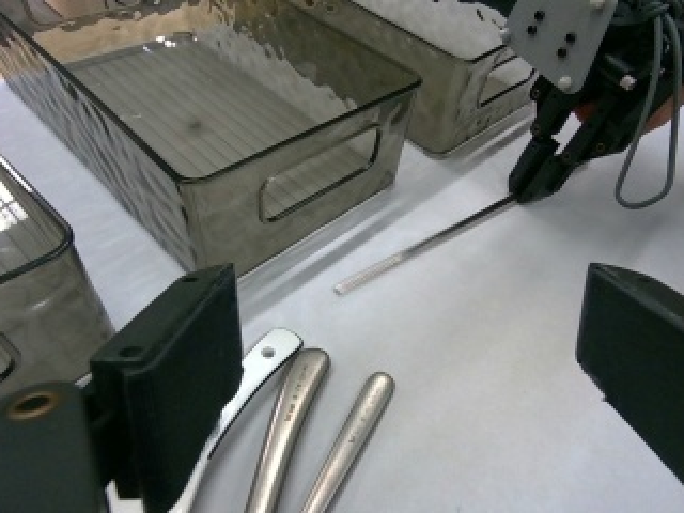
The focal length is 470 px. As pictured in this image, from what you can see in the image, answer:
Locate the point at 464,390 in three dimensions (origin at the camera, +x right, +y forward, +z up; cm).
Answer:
(6.0, 22.2, -6.5)

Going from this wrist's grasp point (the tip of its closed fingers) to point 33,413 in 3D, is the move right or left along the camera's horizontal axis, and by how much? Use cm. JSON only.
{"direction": "left", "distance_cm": 5.7}

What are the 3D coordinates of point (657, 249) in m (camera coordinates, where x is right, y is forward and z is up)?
(0.215, 0.300, 0.005)

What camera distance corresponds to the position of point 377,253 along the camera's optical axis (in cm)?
27.6

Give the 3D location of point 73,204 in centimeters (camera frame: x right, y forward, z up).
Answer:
(-15.5, 27.8, 3.0)

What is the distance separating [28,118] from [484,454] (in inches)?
13.80

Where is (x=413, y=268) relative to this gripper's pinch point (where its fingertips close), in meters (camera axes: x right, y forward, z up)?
(0.025, 0.158, 0.001)

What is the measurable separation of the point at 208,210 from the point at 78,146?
13.8cm

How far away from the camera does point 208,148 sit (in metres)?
0.320

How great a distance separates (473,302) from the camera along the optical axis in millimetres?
258

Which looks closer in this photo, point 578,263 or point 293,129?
point 578,263

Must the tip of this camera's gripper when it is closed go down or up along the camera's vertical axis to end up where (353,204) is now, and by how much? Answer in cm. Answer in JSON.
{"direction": "up", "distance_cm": 4.0}

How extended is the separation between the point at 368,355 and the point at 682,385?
170mm

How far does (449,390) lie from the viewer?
8.73 inches

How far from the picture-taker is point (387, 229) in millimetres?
289

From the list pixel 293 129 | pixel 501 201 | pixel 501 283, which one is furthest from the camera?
pixel 293 129

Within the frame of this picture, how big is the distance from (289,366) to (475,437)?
0.092 meters

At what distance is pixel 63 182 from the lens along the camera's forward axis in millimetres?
289

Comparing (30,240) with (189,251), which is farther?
(30,240)

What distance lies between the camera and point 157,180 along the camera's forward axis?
0.208 metres

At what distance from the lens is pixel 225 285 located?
0.091 m

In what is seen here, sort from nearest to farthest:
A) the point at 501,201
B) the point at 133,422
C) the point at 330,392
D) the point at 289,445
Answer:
the point at 133,422, the point at 289,445, the point at 330,392, the point at 501,201

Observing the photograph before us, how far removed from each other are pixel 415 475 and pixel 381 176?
0.580 feet

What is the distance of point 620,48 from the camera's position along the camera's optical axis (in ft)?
0.733

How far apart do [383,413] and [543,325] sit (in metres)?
0.106

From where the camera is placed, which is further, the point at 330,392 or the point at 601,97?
the point at 601,97

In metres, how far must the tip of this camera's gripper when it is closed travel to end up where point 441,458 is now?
0.122
